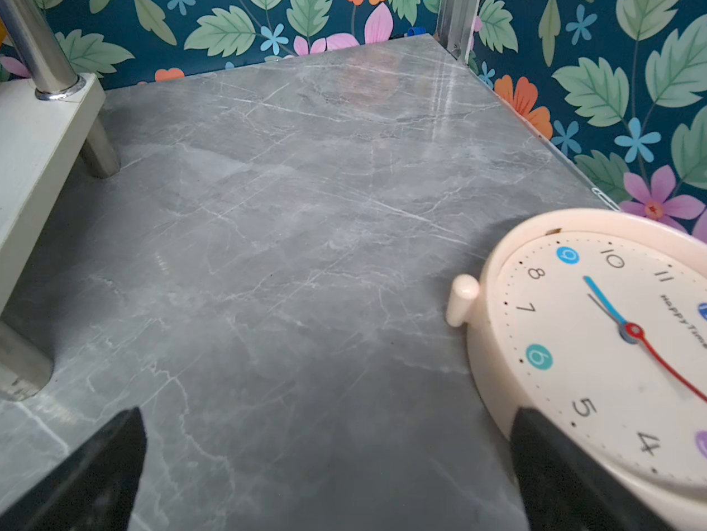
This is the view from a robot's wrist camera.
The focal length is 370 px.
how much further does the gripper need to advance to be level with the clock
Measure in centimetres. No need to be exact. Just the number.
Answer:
6
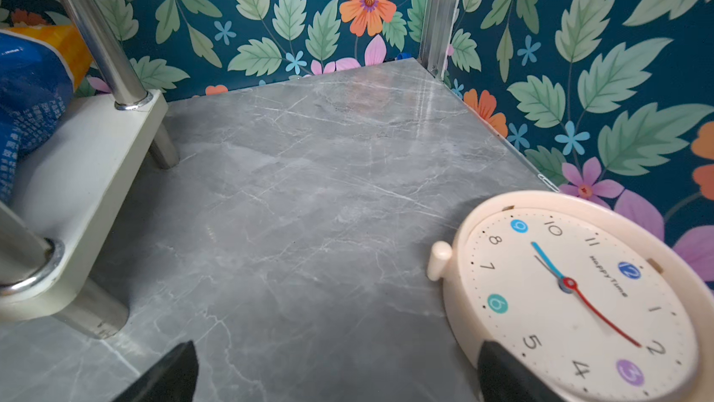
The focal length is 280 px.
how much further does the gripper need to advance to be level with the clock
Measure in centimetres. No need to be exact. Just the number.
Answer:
6
